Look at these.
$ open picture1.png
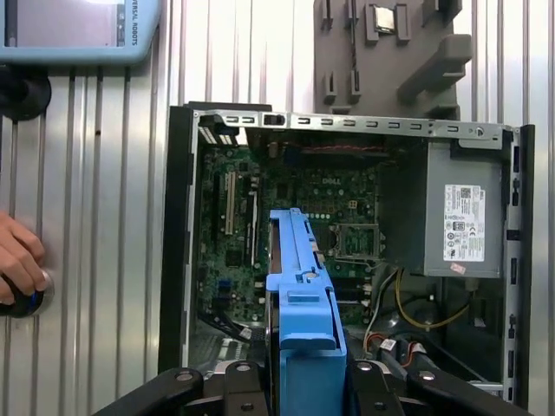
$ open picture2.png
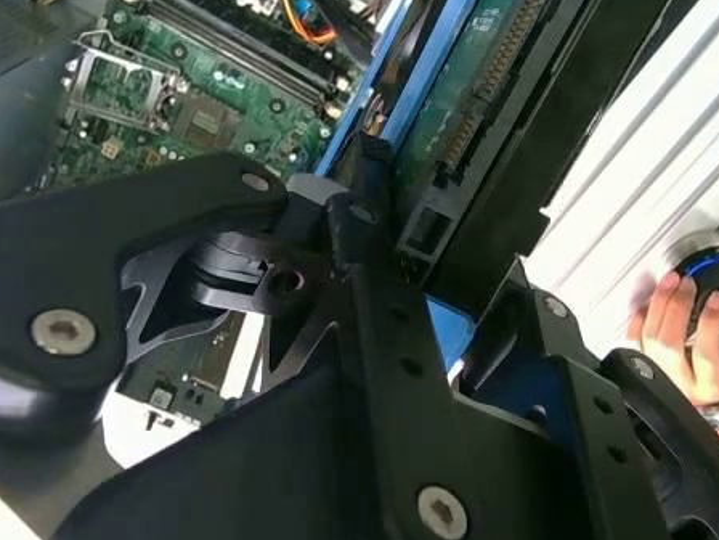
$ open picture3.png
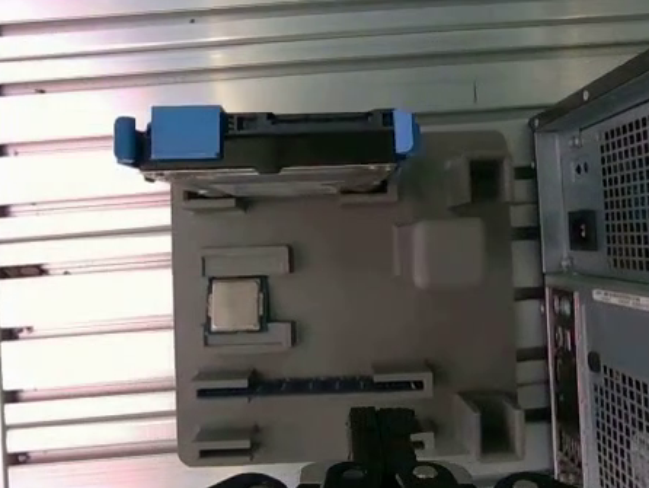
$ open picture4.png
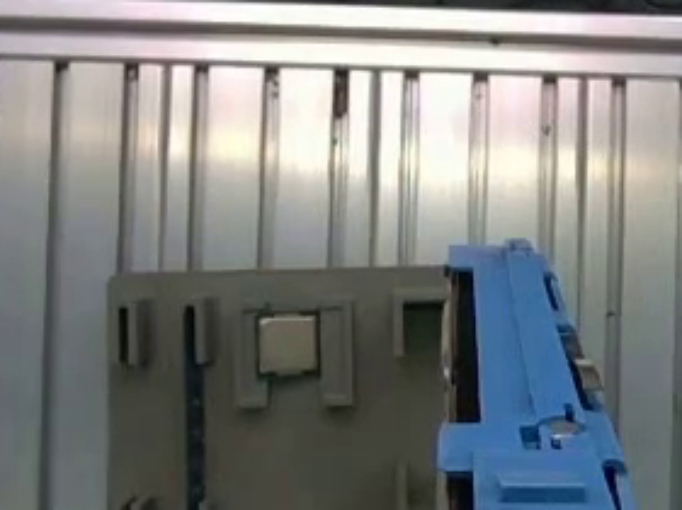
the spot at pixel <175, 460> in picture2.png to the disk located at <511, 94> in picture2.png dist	8.1 cm
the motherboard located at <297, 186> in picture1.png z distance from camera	48.7 cm
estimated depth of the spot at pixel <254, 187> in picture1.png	42.8 cm
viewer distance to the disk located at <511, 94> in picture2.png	11.0 cm
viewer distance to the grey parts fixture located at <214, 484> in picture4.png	55.0 cm
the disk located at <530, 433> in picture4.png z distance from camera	14.6 cm
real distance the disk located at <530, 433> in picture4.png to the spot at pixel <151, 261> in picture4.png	44.1 cm
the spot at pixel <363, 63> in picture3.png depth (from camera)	37.8 cm
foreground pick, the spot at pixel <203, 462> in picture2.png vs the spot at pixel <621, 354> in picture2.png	the spot at pixel <203, 462> in picture2.png
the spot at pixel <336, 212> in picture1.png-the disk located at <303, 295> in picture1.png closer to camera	the disk located at <303, 295> in picture1.png
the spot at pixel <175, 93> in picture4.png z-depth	56.7 cm
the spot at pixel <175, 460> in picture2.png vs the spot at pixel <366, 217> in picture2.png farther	the spot at pixel <366, 217> in picture2.png
